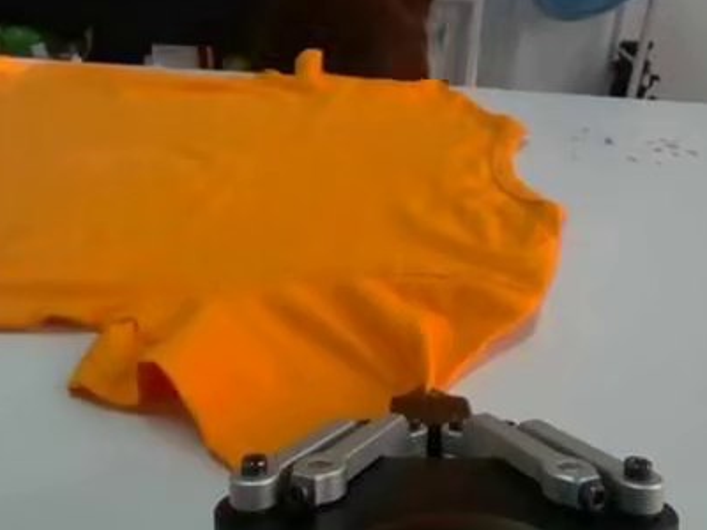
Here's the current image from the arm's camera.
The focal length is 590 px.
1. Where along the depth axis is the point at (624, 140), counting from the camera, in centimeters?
50.4 centimeters
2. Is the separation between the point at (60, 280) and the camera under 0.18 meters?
no
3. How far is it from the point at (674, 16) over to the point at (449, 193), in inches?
67.2 inches
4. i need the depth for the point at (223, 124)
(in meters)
0.494 meters
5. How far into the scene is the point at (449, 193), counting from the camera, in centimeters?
38.6 centimeters
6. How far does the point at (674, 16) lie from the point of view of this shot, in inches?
65.7 inches
